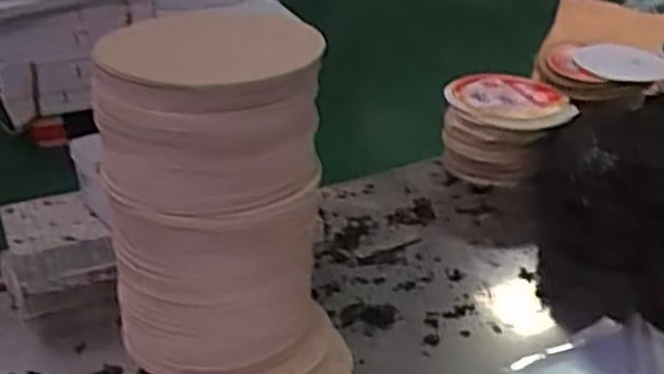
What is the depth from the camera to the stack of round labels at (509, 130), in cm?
112.4
